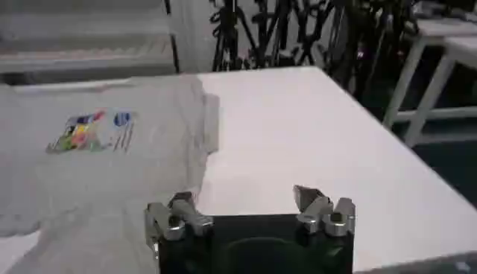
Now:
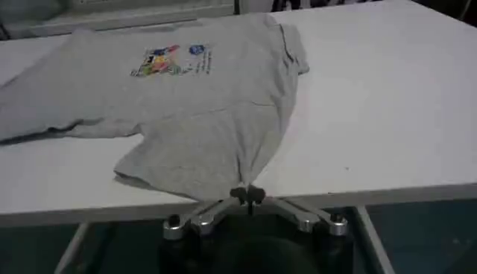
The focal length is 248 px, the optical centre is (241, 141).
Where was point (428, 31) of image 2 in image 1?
[325, 102]
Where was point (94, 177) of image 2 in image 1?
out of view
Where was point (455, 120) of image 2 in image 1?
[333, 197]
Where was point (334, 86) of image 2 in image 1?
[242, 169]
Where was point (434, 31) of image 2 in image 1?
[330, 102]
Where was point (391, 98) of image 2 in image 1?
[287, 178]
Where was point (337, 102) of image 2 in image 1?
[242, 186]
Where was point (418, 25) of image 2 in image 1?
[319, 96]
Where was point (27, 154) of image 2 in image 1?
out of view
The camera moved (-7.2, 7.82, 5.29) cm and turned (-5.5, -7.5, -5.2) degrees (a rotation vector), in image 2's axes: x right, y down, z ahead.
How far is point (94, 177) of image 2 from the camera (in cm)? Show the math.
Same point in image 1: out of view, so can't triangulate
Depth by eye: about 24.0 cm
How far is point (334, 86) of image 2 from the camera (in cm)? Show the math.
Same point in image 1: (242, 169)
Lens distortion: small
With the camera's turn undone = (242, 169) rotated by (5.5, 7.5, 5.2) degrees = (273, 147)
Parallax in x = 273 - 334 = -61 px
Pixels from centre = 273 - 241 = 32 px
Depth = (focal length * move right - pixels from centre * move ahead) / parallax = (248 * (-7.2) - 32 * 5.29) / (-61) = (-1785.6 - 169.28) / (-61) = -1954.88 / (-61) = 32.0 cm
